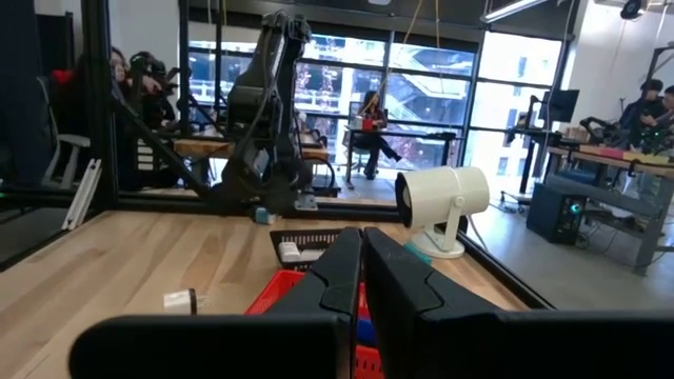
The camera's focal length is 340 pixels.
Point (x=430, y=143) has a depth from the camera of 4506 mm.
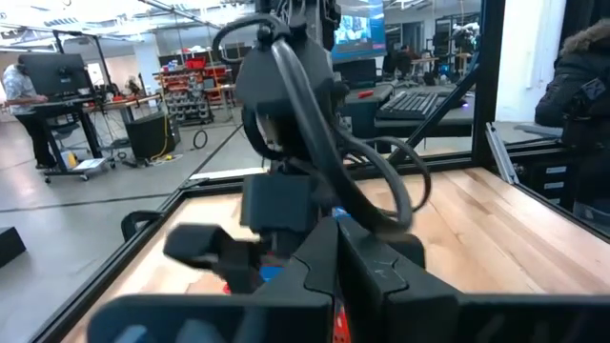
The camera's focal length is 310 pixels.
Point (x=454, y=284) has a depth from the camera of 388 mm.
